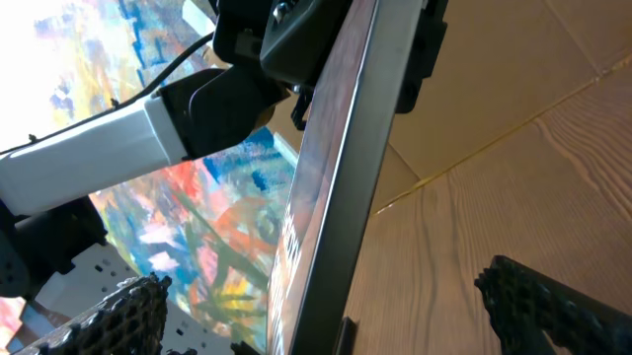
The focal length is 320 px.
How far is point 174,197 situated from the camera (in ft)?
3.516

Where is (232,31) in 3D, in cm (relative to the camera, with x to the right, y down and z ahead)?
(-4.1, -7.4, 16.2)

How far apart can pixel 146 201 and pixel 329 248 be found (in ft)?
3.976

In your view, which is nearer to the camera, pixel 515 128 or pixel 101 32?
pixel 515 128

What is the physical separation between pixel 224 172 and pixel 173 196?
0.800ft

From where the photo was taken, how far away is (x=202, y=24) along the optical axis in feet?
2.624

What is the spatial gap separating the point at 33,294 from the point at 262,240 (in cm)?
77.0

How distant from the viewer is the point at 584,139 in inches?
18.94

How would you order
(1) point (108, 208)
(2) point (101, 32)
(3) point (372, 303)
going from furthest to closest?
1. (1) point (108, 208)
2. (2) point (101, 32)
3. (3) point (372, 303)

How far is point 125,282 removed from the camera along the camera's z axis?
0.330m

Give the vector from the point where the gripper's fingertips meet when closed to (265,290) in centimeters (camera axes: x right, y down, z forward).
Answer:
(-17.0, 37.2, 104.2)

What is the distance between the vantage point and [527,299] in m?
0.074

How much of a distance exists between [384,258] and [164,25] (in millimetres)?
796

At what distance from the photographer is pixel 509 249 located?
41.9 cm

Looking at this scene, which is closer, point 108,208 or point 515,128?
point 515,128

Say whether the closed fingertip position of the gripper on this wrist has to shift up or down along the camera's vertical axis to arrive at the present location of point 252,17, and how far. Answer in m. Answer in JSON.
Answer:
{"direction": "up", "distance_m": 0.114}

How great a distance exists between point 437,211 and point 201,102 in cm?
52.9

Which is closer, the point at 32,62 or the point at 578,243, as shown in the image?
the point at 578,243

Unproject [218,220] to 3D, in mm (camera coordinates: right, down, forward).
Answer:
(-312, 147, 1058)

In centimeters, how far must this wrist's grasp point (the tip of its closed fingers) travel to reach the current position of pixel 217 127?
17.3

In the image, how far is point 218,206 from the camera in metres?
1.032

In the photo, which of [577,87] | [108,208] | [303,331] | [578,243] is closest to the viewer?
[303,331]

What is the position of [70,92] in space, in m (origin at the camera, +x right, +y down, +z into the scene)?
(-0.776, -0.269, 1.015)

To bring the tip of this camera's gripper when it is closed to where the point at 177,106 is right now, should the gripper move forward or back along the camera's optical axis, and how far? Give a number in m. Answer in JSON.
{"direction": "forward", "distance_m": 0.137}

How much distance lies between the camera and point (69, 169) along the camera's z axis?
0.261 meters

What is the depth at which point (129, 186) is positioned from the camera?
3.646ft

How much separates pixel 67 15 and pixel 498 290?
1.210 metres
